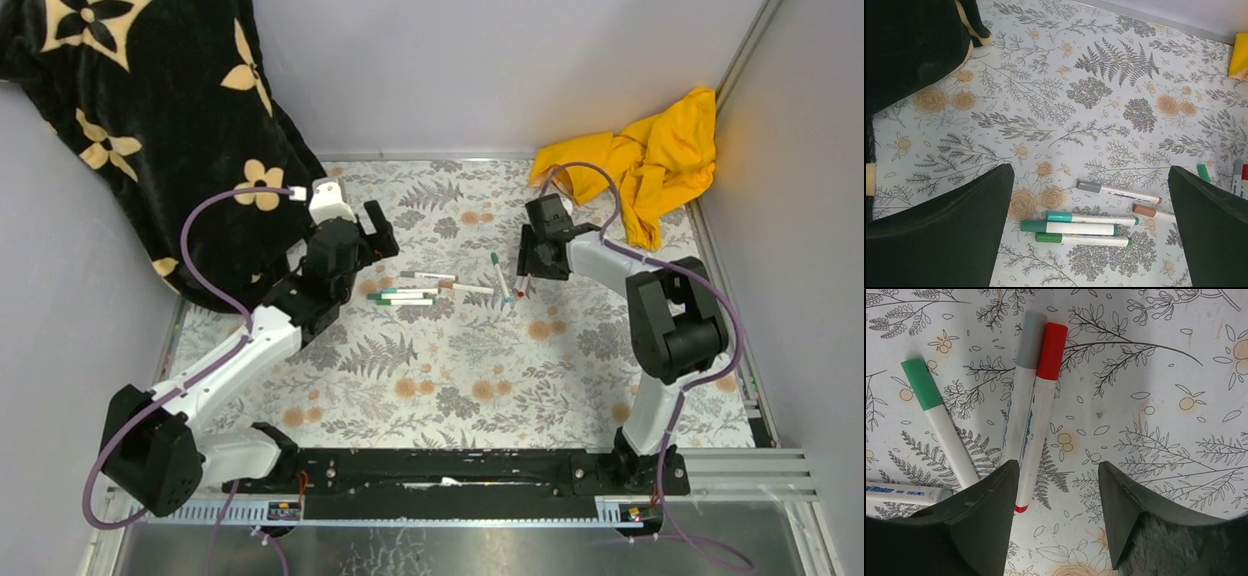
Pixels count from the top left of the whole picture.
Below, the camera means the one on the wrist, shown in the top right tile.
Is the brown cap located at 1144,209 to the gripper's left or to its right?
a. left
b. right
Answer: b
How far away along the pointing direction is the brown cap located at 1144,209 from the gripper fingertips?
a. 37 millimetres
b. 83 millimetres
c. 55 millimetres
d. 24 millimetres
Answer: b
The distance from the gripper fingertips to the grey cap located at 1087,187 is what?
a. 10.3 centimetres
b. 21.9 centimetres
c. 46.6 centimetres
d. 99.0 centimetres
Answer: b
